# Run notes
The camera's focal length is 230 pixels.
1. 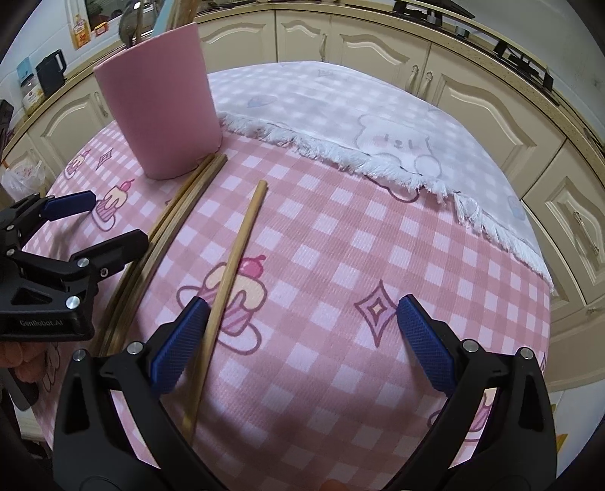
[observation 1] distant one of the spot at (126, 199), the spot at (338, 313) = spot at (126, 199)
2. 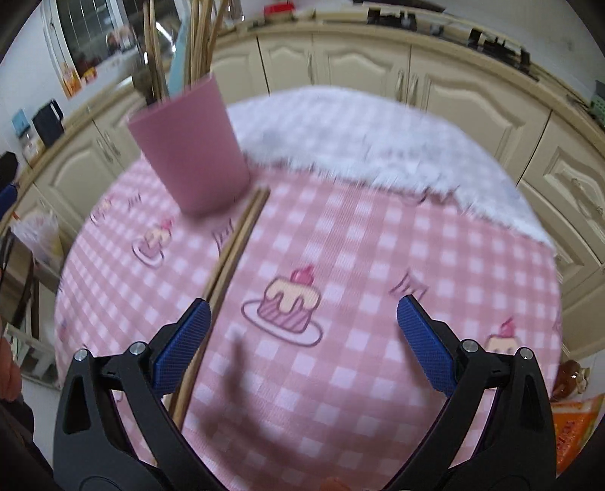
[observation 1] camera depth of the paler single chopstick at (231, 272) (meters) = 0.122
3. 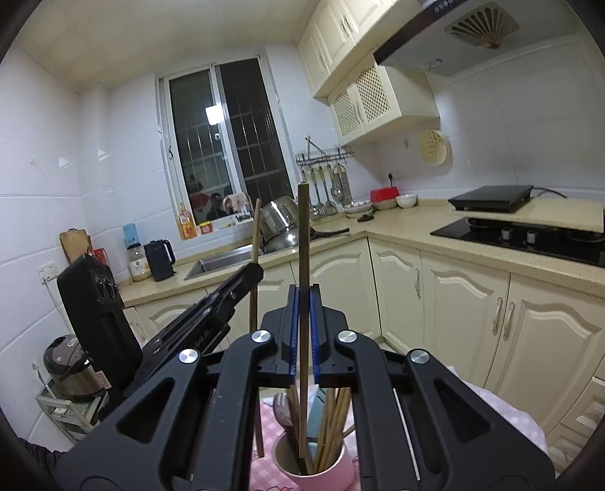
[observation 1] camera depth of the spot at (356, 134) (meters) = 0.185
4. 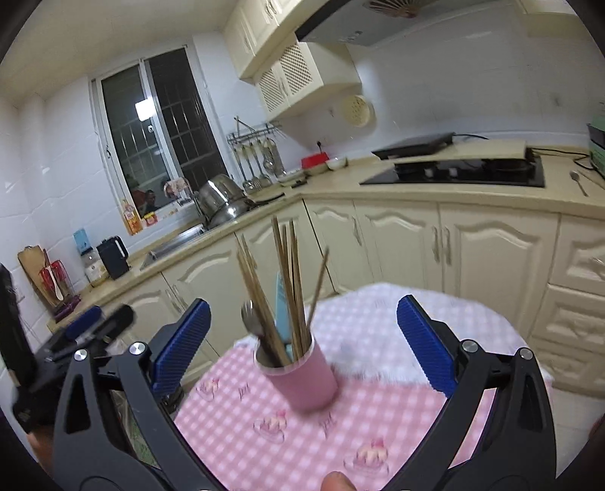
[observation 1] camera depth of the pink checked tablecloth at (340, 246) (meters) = 0.134
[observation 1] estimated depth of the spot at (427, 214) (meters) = 0.147
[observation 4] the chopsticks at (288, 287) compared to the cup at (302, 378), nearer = cup
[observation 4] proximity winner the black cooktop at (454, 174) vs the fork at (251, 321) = fork
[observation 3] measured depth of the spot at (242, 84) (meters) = 1.587
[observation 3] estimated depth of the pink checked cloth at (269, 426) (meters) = 0.304
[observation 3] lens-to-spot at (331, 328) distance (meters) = 0.089
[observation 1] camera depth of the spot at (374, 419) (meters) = 0.083
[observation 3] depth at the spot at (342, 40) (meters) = 1.001
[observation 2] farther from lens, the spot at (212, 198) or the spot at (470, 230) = spot at (212, 198)
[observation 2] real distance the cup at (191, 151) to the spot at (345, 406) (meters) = 0.198
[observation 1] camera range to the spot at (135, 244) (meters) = 0.113
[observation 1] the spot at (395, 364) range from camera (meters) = 0.098
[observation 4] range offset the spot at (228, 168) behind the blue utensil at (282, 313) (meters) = 1.448
